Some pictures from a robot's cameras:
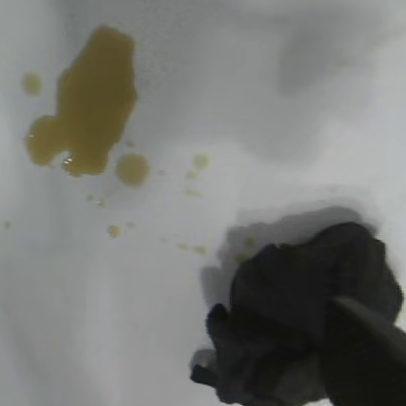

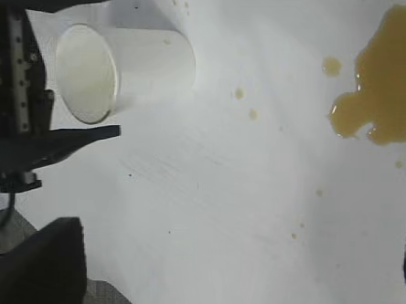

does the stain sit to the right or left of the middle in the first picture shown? left
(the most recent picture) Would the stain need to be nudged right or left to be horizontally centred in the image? left
